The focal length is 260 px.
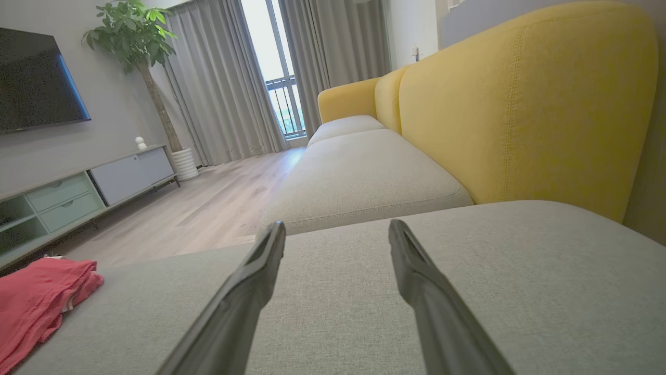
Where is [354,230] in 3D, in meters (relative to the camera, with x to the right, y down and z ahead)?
(0.036, 0.039, 0.446)

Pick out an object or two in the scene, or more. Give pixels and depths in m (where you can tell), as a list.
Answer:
- white pot (186, 162): 3.095 m
- long sofa (364, 172): 0.765 m
- low cabinet (84, 195): 1.855 m
- flat television (36, 84)
- glazed balcony door (281, 99): 3.663 m
- tall leafy plant (132, 36): 2.572 m

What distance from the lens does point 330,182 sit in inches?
29.32

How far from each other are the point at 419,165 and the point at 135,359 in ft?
2.414

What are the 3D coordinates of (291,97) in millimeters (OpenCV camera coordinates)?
(-599, -1588, 3643)

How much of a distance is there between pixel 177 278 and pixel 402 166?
0.627m

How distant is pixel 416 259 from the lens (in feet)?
0.277

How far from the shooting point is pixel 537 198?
1.739 ft

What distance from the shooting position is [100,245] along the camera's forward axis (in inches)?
67.88

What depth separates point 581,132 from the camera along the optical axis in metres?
0.467

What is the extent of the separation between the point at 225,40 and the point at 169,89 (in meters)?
1.006

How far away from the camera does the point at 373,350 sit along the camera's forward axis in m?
0.223

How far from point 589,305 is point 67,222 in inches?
101.51

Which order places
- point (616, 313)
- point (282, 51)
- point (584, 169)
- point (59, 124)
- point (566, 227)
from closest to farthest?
point (616, 313) < point (566, 227) < point (584, 169) < point (59, 124) < point (282, 51)

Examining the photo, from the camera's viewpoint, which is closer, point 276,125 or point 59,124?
point 59,124

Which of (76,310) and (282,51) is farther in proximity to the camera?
(282,51)

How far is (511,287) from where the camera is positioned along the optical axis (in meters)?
0.259

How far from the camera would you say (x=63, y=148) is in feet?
6.754
